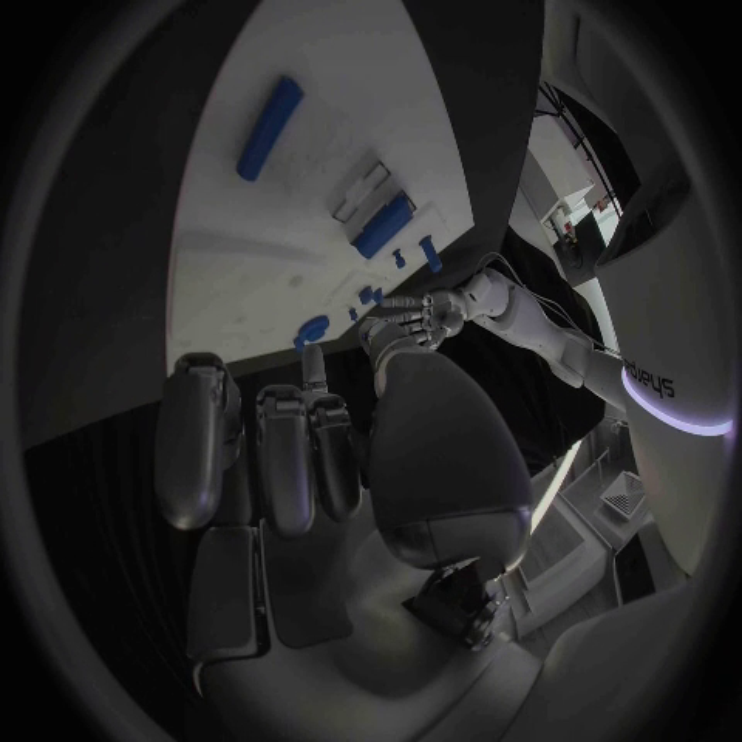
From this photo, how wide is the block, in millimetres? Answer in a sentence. The block has a width of 25 mm.
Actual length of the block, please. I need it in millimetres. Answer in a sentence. The physical length of the block comes to roughly 61 mm.
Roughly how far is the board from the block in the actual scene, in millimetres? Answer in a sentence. The board and the block sit about 71 mm from each other.
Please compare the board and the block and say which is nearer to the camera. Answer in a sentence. Of the block and the board, the one nearer the lens is the board.
